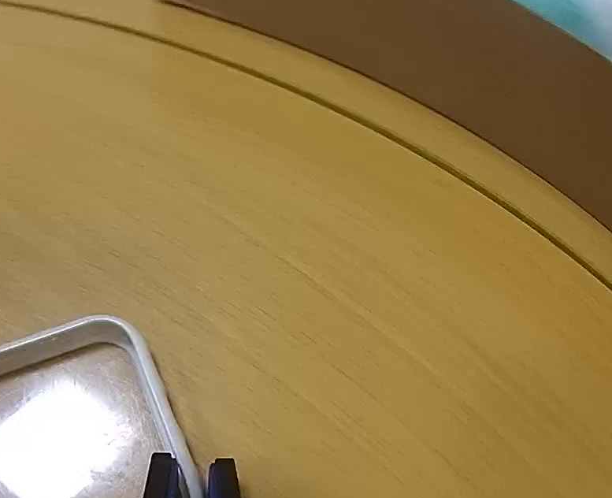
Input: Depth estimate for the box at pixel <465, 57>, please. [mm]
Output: The camera is 213 millimetres from the box at pixel <465, 57>.
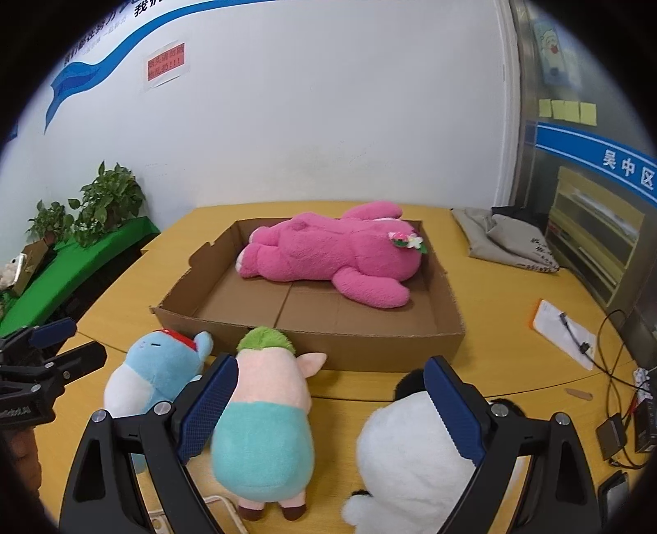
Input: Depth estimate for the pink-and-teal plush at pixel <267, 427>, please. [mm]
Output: The camera is 183 millimetres from the pink-and-teal plush at pixel <267, 427>.
